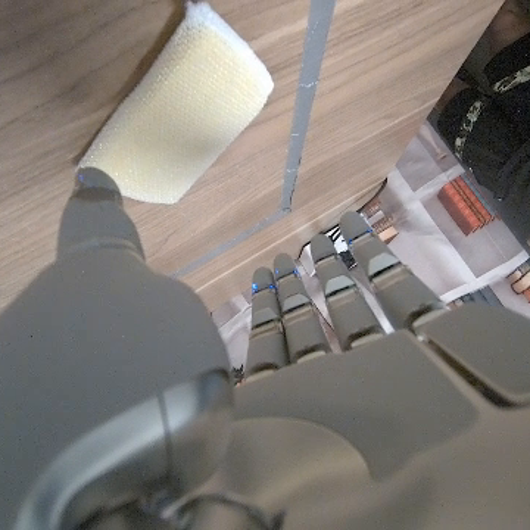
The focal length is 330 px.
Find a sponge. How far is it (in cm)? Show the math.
Location: (195, 102)
Edges: (128, 196), (238, 36)
Size in the image = √((238 - 128)² + (196 - 36)²) = 194 px
Actual size ≈ 10.5 cm
Distance = focal length · actual size / size in the image = 330 · 10.5 / 194 = 17.9 cm
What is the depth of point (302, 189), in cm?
39.7
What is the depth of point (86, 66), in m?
0.14
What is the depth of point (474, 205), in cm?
65.0
